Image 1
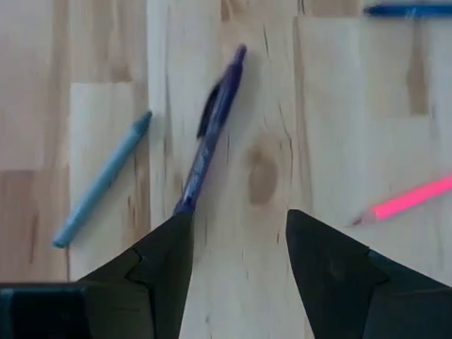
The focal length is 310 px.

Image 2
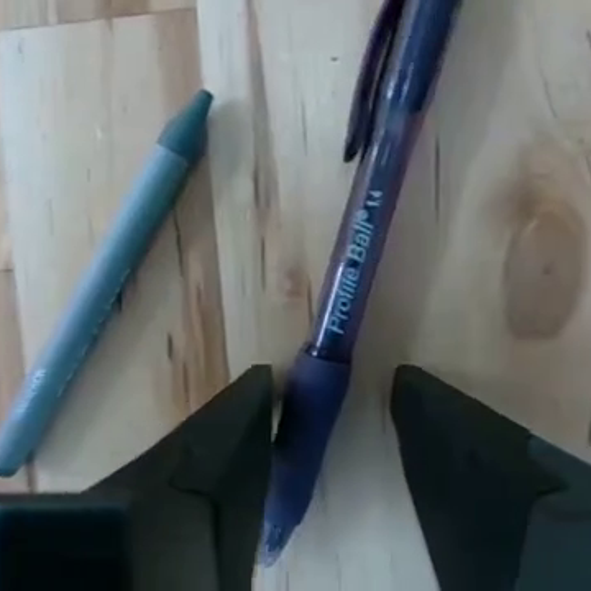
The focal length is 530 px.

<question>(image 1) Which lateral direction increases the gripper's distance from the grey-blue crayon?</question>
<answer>right</answer>
